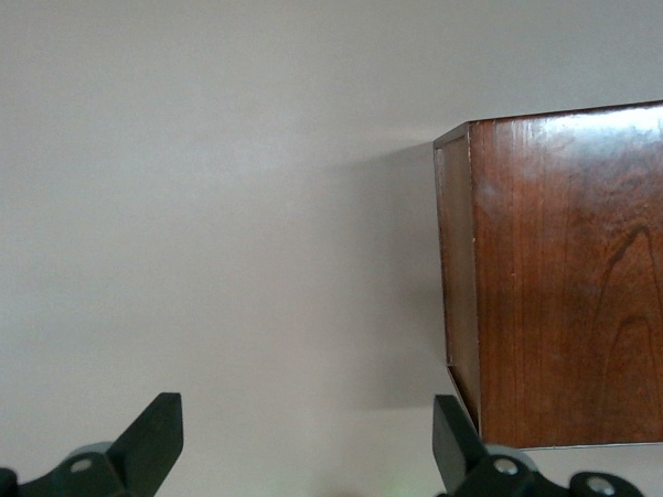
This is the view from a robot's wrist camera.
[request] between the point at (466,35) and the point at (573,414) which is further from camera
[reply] The point at (466,35).
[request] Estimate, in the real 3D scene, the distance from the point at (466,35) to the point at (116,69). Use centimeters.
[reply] ~50.1 centimeters.
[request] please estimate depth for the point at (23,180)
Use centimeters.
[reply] ~66.3 centimeters.
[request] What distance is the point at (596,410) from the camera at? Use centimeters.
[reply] ~43.1 centimeters.
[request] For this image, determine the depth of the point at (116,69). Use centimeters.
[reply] ~62.7 centimeters.
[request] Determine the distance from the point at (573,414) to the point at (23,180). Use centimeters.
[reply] ~81.2 centimeters.
